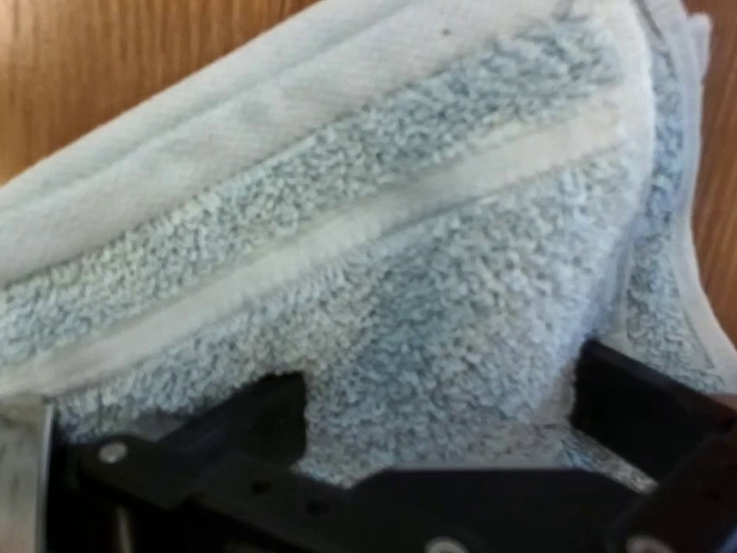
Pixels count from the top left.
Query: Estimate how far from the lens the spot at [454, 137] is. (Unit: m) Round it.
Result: 0.12 meters or so.
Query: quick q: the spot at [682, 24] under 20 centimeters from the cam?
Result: yep
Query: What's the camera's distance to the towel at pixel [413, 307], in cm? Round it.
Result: Close to 12 centimeters.
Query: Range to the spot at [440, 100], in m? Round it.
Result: Around 0.12 meters.
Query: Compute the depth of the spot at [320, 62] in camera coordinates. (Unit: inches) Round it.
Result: Estimated at 4 inches.
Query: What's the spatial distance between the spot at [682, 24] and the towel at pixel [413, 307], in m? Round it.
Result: My estimate is 0.08 meters.
